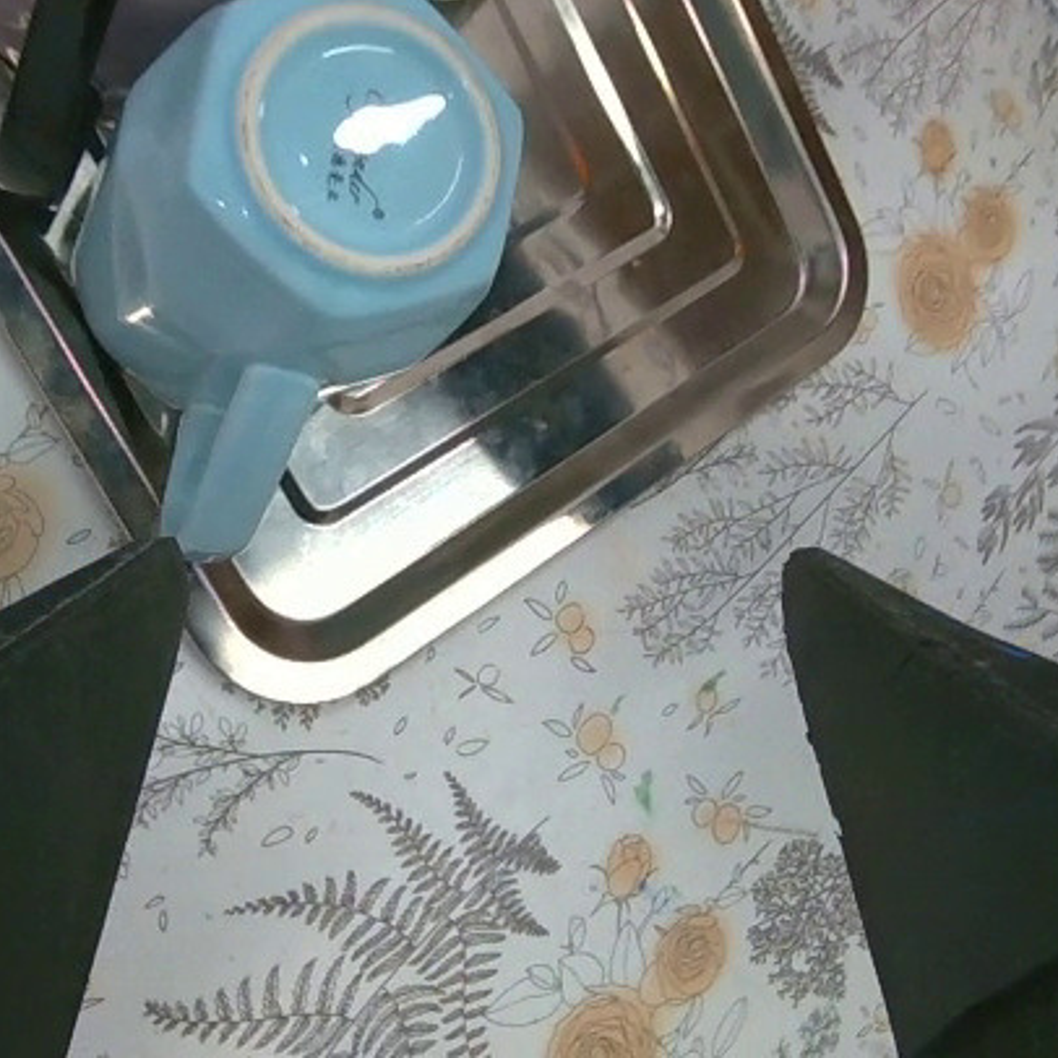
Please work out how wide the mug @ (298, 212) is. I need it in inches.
2.6 in wide.
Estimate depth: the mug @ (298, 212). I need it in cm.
Estimated at 16.6 cm.
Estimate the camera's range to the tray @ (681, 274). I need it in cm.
33.5 cm from the camera.
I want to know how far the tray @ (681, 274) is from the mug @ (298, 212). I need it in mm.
Roughly 193 mm.
